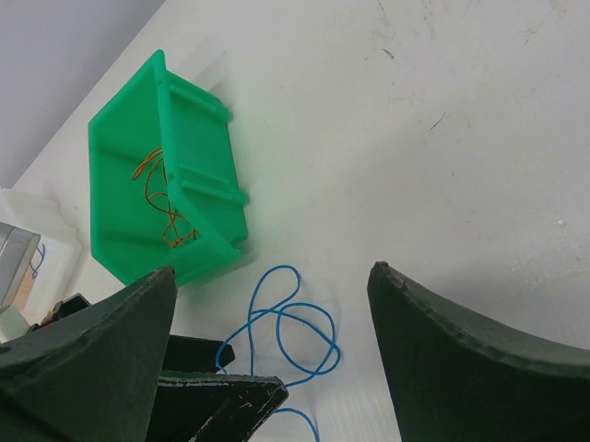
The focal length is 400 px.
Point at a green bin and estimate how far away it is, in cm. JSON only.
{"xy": [161, 112], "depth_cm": 30.8}
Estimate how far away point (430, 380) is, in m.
0.091
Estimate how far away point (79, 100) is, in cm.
64.9
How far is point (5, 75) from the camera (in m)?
0.579
